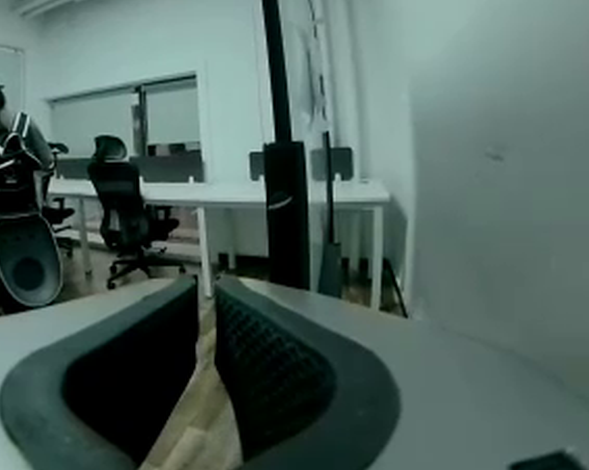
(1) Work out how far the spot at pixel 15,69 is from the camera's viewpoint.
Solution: Judging by eye, the spot at pixel 15,69 is 224 centimeters from the camera.
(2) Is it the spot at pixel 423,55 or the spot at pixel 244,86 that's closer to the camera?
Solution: Of the spot at pixel 244,86 and the spot at pixel 423,55, the one nearer the lens is the spot at pixel 423,55.
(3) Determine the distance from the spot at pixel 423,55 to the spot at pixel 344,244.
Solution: The distance separating the spot at pixel 423,55 and the spot at pixel 344,244 is roughly 165 centimeters.
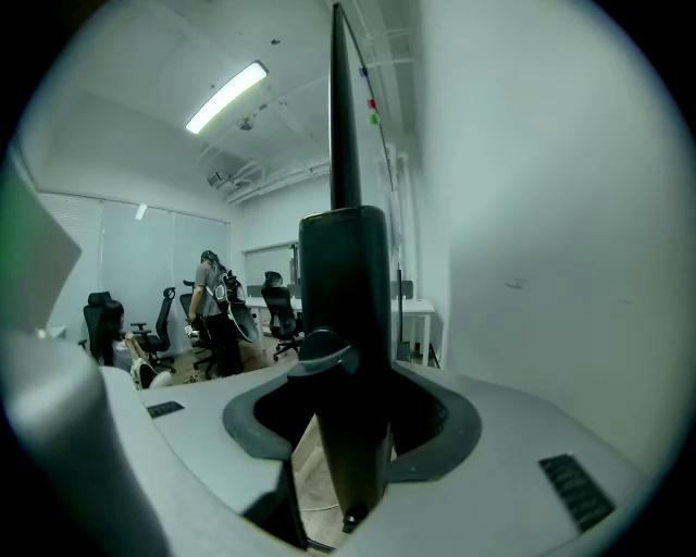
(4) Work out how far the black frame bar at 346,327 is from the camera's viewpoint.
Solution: Judging by eye, the black frame bar at 346,327 is 7 centimeters from the camera.
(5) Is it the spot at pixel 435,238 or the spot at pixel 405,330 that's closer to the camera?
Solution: Of the spot at pixel 405,330 and the spot at pixel 435,238, the one nearer the lens is the spot at pixel 435,238.
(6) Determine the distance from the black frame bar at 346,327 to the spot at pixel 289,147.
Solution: The distance separating the black frame bar at 346,327 and the spot at pixel 289,147 is roughly 366 centimeters.
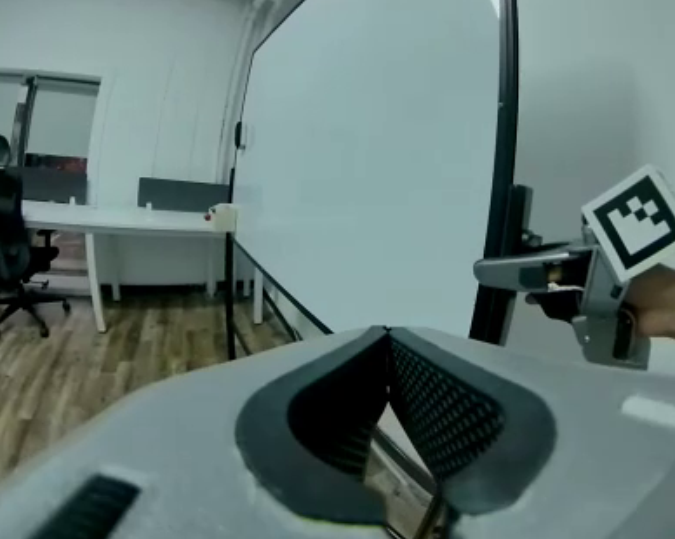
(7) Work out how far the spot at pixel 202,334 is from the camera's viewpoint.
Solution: Judging by eye, the spot at pixel 202,334 is 186 centimeters from the camera.
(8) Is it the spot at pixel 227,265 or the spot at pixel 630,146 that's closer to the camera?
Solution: Of the spot at pixel 630,146 and the spot at pixel 227,265, the one nearer the lens is the spot at pixel 630,146.
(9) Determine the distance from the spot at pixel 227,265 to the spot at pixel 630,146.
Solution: The distance separating the spot at pixel 227,265 and the spot at pixel 630,146 is roughly 146 centimeters.
